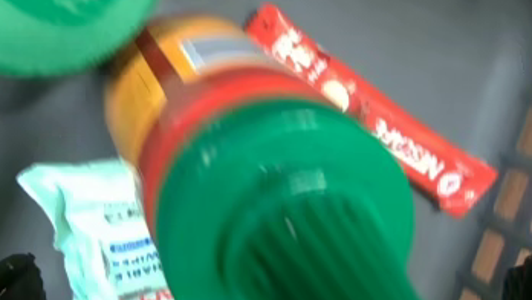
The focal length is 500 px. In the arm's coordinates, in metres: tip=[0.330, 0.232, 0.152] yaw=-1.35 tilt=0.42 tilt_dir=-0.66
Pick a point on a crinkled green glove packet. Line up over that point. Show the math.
Crinkled green glove packet: pixel (86, 195)
Spot straight below the gripper: (277, 282)
Offset right in the picture ~ -0.039 m
Offset up in the picture ~ -0.019 m, ignoring height (the point only appears above the landing spot because of the viewpoint)
Picture right, in the arm's axes = (cos(yaw), sin(yaw)) = (cos(-1.35), sin(-1.35)) = (0.219, -0.976)
Picture up, in the arm's axes = (-sin(yaw), cos(yaw)) = (0.976, 0.219)
Move = offset right * picture right + offset up * picture up = -0.039 * (0.219, -0.976) + (-0.019) * (0.976, 0.219) = (-0.027, 0.034) m
Target = tip + move = (0.330, 0.232) + (-0.027, 0.034) = (0.303, 0.266) m
Length of the move = sqrt((-0.027)**2 + 0.034**2) = 0.043 m
Lined up before the move (within 0.02 m)? 0.043 >= 0.02, so no
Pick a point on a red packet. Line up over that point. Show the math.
Red packet: pixel (453, 175)
Spot straight below the gripper: (277, 282)
Offset right in the picture ~ 0.137 m
Offset up in the picture ~ -0.031 m, ignoring height (the point only appears above the landing spot because of the viewpoint)
Picture right, in the arm's axes = (cos(yaw), sin(yaw)) = (cos(-1.35), sin(-1.35)) = (0.219, -0.976)
Picture up, in the arm's axes = (-sin(yaw), cos(yaw)) = (0.976, 0.219)
Move = offset right * picture right + offset up * picture up = 0.137 * (0.219, -0.976) + (-0.031) * (0.976, 0.219) = (0.000, -0.141) m
Target = tip + move = (0.330, 0.232) + (0.000, -0.141) = (0.330, 0.091) m
Length of the move = sqrt(0.000**2 + (-0.141)**2) = 0.141 m
Lined up before the move (within 0.02 m)? 0.141 >= 0.02, so no
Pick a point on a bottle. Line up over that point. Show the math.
Bottle: pixel (278, 204)
Spot straight below the gripper: (277, 282)
Offset right in the picture ~ 0.000 m
Offset up in the picture ~ 0.016 m
Picture right, in the arm's axes = (cos(yaw), sin(yaw)) = (cos(-1.35), sin(-1.35)) = (0.219, -0.976)
Picture up, in the arm's axes = (-sin(yaw), cos(yaw)) = (0.976, 0.219)
Move = offset right * picture right + offset up * picture up = 0.000 * (0.219, -0.976) + 0.016 * (0.976, 0.219) = (0.016, 0.004) m
Target = tip + move = (0.330, 0.232) + (0.016, 0.004) = (0.346, 0.236) m
Length of the move = sqrt(0.016**2 + 0.004**2) = 0.016 m
Lined up before the move (within 0.02 m)? 0.016 < 0.02, so yes
